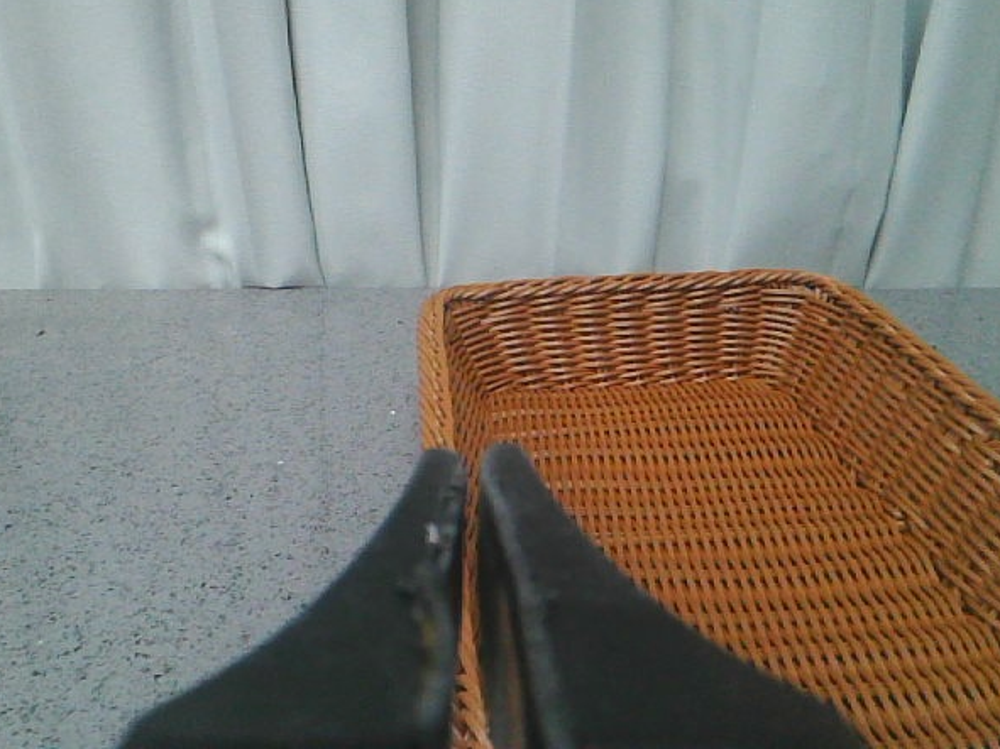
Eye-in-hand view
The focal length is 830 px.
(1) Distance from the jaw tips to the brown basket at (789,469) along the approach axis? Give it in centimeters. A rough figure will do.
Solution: around 25cm
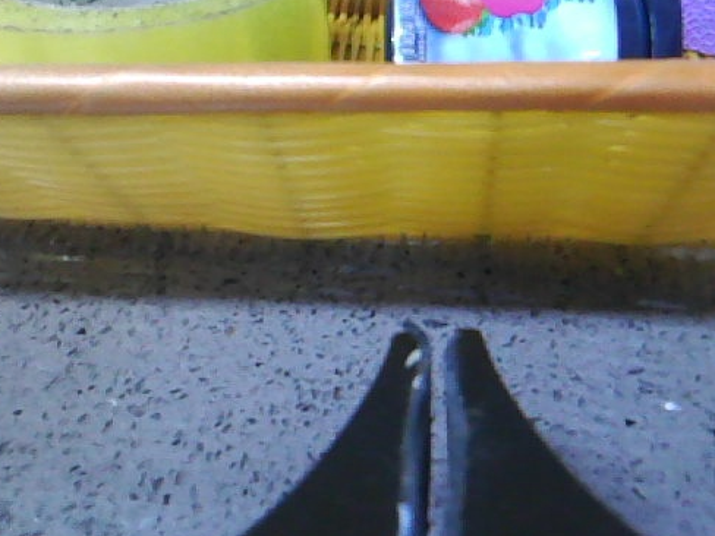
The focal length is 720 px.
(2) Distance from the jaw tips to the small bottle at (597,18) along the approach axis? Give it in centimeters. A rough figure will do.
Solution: around 10cm
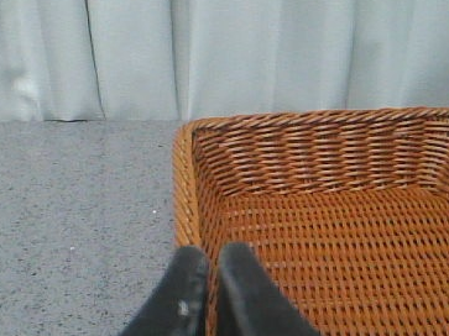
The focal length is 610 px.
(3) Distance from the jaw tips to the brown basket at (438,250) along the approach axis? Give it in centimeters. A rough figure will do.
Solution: around 25cm
